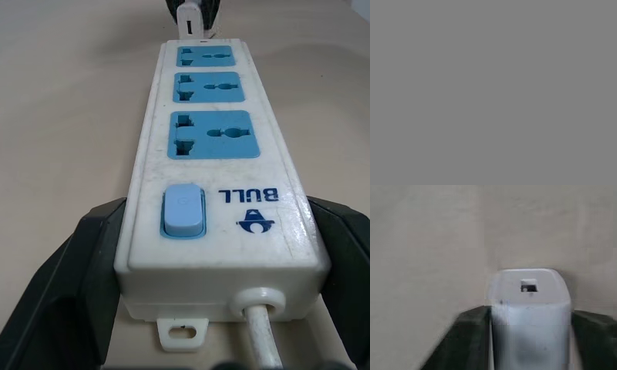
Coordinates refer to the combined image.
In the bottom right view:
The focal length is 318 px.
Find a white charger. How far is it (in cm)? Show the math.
Position in the image: (528, 335)
Edge pixels: (494, 356), (569, 356)
Size in pixels = 569 - 494 = 75 px
Actual size ~ 2.2 cm
Distance from the camera = focal length * actual size / size in pixels = 318 * 2.2 / 75 = 9.3 cm
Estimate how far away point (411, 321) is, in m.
0.127
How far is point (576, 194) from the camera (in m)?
0.112
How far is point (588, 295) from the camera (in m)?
0.124
